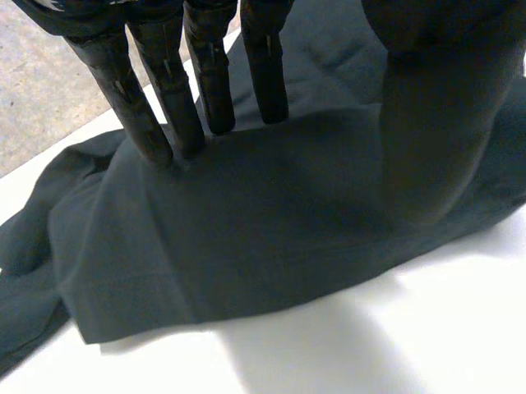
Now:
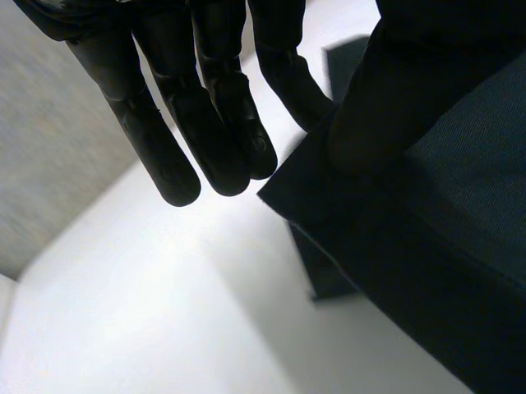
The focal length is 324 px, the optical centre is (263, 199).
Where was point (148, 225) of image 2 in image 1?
[7, 216]
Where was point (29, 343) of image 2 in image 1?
out of view
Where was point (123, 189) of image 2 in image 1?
[8, 182]
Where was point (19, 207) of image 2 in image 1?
out of view
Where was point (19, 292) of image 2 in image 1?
out of view
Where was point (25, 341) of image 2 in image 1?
out of view
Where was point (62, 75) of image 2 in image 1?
out of view
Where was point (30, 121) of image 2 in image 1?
out of view
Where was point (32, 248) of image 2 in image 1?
out of view
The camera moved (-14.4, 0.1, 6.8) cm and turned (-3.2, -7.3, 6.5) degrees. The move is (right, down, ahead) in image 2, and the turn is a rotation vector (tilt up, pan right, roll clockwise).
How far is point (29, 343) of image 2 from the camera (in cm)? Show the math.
Same point in image 1: out of view, so can't triangulate
Depth ≈ 39.8 cm
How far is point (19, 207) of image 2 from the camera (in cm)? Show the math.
Same point in image 1: out of view, so can't triangulate
Depth ≈ 56.7 cm
